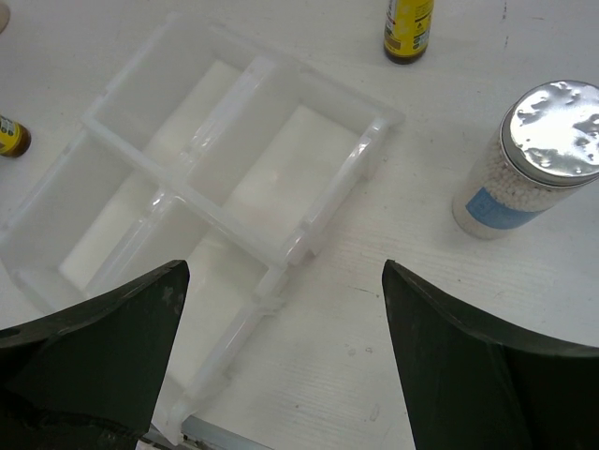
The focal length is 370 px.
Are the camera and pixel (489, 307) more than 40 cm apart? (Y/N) N
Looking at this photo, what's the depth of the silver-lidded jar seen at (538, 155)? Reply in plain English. The silver-lidded jar seen at (538, 155) lies at roughly 19.0 cm from the camera.
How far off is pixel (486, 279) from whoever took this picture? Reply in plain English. From the lens, pixel (486, 279) is about 31.9 cm away.
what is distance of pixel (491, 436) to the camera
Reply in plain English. The distance from the camera to pixel (491, 436) is 7.1 cm.
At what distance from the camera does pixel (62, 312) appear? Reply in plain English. Judging by eye, pixel (62, 312) is 9.2 cm from the camera.
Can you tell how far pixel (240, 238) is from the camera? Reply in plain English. Looking through the camera, pixel (240, 238) is about 28.1 cm away.
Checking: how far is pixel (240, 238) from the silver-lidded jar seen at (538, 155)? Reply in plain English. Measured in 3D, the distance from pixel (240, 238) to the silver-lidded jar seen at (538, 155) is 19.9 cm.
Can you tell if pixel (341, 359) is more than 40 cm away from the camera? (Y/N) N
